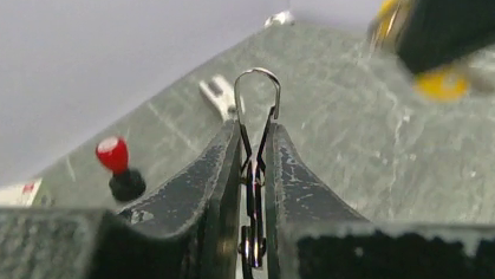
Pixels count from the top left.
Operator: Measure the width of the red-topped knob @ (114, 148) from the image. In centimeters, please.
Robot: Around 3.3 centimeters, I'd say.
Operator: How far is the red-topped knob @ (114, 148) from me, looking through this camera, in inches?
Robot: Roughly 20.6 inches from the viewpoint.
